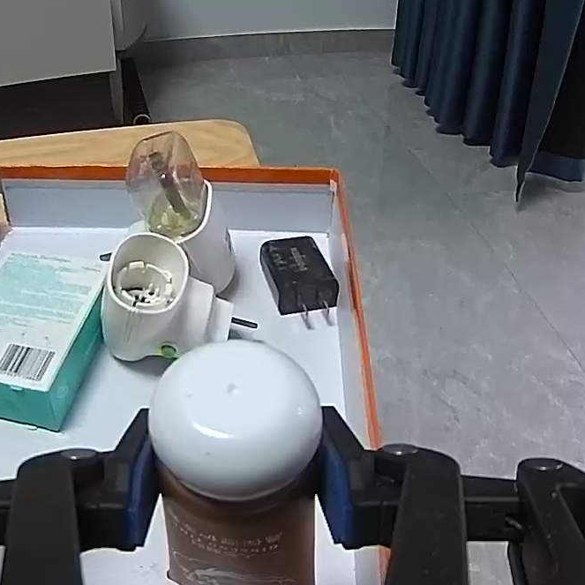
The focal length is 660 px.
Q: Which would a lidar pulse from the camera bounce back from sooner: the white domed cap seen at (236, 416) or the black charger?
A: the white domed cap
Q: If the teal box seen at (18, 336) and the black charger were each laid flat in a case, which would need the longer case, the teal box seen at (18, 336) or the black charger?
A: the teal box
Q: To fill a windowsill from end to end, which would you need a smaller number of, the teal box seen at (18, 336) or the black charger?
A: the teal box
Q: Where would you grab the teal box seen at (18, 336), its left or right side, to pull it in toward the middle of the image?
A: right
